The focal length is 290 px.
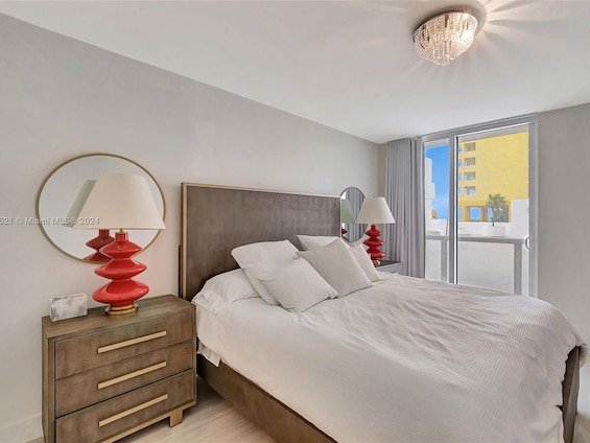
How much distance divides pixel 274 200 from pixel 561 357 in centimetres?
228

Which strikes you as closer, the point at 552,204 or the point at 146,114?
the point at 146,114

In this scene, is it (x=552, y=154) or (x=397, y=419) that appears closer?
(x=397, y=419)

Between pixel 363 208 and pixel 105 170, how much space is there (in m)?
2.63

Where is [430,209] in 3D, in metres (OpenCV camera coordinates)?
(1.85, -0.16, 3.91)

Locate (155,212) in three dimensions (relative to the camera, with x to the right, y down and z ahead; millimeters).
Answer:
(-814, -51, 1700)

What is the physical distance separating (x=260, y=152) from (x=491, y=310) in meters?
2.23

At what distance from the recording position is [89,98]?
1.89 meters

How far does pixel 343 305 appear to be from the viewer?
189 cm

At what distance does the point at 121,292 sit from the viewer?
1.71m

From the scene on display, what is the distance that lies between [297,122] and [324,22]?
1.50m

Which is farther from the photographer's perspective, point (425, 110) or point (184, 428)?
point (425, 110)

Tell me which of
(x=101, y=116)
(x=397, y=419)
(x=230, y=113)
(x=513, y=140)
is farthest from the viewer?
(x=513, y=140)

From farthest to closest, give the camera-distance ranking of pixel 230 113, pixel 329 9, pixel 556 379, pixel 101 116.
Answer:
pixel 230 113
pixel 101 116
pixel 329 9
pixel 556 379

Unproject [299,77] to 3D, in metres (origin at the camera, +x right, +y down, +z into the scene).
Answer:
(0.03, -1.13, 2.28)

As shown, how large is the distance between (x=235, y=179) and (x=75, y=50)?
134 centimetres

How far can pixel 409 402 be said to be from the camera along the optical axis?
0.96 meters

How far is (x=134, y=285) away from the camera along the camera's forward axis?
1.76 metres

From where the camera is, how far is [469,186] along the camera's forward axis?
11.9 ft

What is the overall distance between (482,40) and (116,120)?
244 cm

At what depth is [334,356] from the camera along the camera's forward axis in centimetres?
123

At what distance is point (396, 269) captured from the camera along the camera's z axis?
3.56 meters

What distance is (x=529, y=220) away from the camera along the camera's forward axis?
3.13 metres
